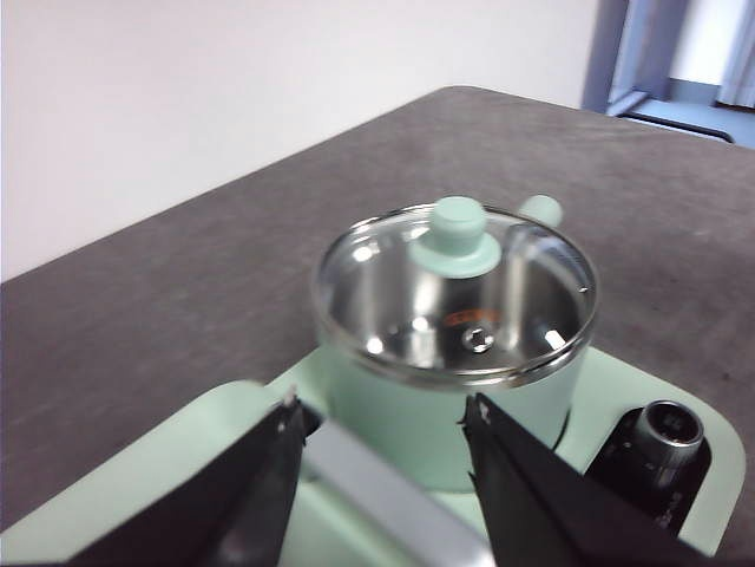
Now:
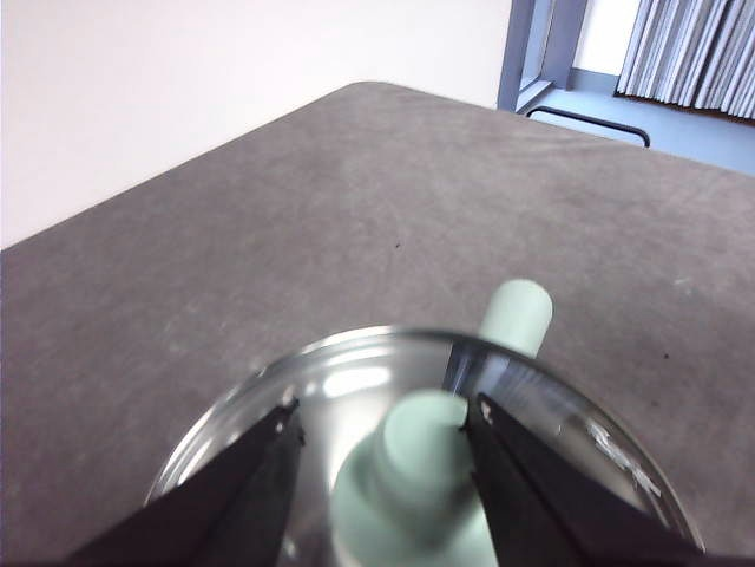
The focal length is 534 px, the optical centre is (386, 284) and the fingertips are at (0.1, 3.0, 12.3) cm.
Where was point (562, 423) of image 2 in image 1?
[541, 251]
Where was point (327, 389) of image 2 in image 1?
[405, 234]
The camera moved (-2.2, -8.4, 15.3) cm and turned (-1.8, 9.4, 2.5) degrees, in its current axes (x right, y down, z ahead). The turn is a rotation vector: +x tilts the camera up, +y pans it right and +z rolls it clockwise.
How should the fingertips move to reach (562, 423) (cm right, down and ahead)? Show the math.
In image 1: (541, 251)
Lens distortion: small
With the camera's turn undone = (541, 251) rotated by (1.8, -9.4, -2.5) degrees = (448, 231)
Disparity in y = 231 - 423 = -192 px
Pixels from centre = 231 - 284 = -53 px
Depth = (focal length * move down - pixels from centre * move ahead) / disparity = (534 * (-8.4) - (-53) * 15.3) / (-192) = (-4485.6 - (-810.9)) / (-192) = -3674.7 / (-192) = 19.1 cm
Right of the camera = (x - centre x) * depth / focal length = (562 - 386) * 19.1 / 534 = 6.3 cm
Down from the camera = (y - centre y) * depth / focal length = (423 - 284) * 19.1 / 534 = 5.0 cm
Offset = (right, down, depth) - fingertips = (6.3, 5.0, 19.1) - (0.1, 3.0, 12.3) = (6.2, 2.0, 6.8) cm
Would closing now pinch that exact spot? no
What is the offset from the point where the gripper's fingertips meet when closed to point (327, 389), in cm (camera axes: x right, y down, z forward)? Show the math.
In image 1: (405, 234)
Lens distortion: small
With the camera's turn undone = (405, 234) rotated by (1.8, -9.4, -2.5) degrees = (314, 218)
Disparity in y = 218 - 389 = -171 px
Pixels from centre = 218 - 284 = -66 px
Depth = (focal length * move down - pixels from centre * move ahead) / disparity = (534 * (-8.4) - (-66) * 15.3) / (-171) = (-4485.6 - (-1009.8)) / (-171) = -3475.8 / (-171) = 20.3 cm
Right of the camera = (x - centre x) * depth / focal length = (327 - 386) * 20.3 / 534 = -2.2 cm
Down from the camera = (y - centre y) * depth / focal length = (389 - 284) * 20.3 / 534 = 4.0 cm
Offset = (right, down, depth) - fingertips = (-2.2, 4.0, 20.3) - (0.1, 3.0, 12.3) = (-2.3, 1.0, 8.0) cm
Would closing now pinch that exact spot? no
